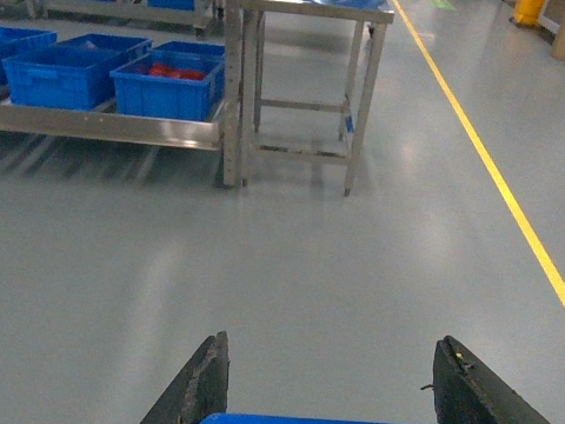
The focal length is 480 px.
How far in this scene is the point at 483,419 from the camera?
71mm

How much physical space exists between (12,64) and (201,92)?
0.698 metres

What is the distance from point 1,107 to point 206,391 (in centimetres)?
207.3

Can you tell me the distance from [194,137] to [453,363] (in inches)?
72.57

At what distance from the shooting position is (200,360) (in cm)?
9.4

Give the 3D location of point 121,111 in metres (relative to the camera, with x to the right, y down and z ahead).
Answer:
(-0.608, -0.379, 1.849)

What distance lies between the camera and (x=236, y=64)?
182.7cm

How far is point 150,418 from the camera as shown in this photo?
7.7cm

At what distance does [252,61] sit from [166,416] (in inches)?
74.96

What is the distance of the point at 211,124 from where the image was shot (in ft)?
6.014

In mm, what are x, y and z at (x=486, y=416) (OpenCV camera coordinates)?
(32, 32, 71)

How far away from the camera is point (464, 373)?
7.9 cm

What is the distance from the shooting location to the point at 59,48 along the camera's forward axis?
2145mm

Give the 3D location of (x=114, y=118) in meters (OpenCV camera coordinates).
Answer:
(-0.628, -0.349, 1.829)

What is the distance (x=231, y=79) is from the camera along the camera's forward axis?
1865 mm

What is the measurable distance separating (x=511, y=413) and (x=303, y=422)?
0.033m

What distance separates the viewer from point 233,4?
5.589 ft
